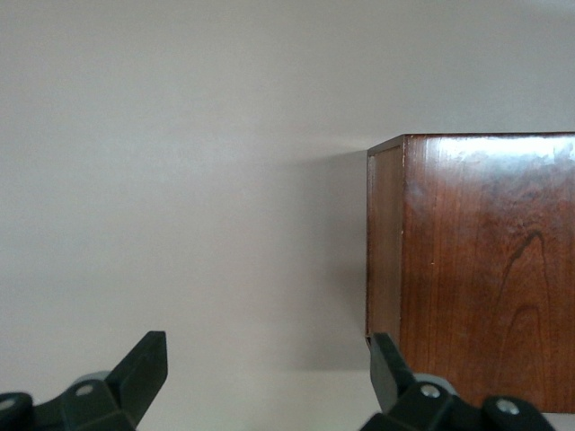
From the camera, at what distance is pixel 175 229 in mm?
626

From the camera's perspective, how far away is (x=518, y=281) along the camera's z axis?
41.0cm

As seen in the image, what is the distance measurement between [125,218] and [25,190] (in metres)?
0.188

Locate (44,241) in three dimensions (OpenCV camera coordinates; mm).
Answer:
(-452, 41, 634)

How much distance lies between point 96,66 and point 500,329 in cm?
73.4

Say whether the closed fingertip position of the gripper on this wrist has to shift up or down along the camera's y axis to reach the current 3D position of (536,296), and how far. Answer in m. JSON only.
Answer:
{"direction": "down", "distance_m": 0.030}

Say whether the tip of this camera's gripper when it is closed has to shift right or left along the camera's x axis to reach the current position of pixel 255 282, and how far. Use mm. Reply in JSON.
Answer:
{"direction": "left", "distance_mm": 53}

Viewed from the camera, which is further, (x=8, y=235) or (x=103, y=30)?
(x=8, y=235)

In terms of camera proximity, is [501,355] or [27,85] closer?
[501,355]

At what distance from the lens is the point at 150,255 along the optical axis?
633 mm

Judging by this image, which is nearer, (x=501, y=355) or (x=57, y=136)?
(x=501, y=355)

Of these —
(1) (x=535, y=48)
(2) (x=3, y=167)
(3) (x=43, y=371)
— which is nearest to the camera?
(1) (x=535, y=48)

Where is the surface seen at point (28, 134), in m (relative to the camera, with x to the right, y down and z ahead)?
(-0.465, -0.151, 0.612)

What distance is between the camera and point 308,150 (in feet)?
1.987

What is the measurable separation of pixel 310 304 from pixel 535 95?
1.743 feet

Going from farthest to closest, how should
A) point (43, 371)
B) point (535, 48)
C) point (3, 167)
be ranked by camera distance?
point (43, 371) → point (3, 167) → point (535, 48)

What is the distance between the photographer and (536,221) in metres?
0.402

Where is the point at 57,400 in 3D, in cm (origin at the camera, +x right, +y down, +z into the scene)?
(-7.1, 5.6, 10.6)

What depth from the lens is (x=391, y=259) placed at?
45.7 cm

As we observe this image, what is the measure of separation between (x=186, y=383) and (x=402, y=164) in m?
0.562

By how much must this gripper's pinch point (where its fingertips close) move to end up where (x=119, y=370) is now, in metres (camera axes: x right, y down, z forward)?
(-0.048, -0.011, -0.047)

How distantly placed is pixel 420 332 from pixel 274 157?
36.0cm

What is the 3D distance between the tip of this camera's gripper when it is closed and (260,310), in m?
0.488

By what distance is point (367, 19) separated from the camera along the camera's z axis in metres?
0.579

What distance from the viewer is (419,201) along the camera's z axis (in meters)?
0.403

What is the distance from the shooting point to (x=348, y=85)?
23.30 inches

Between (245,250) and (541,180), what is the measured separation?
0.447m
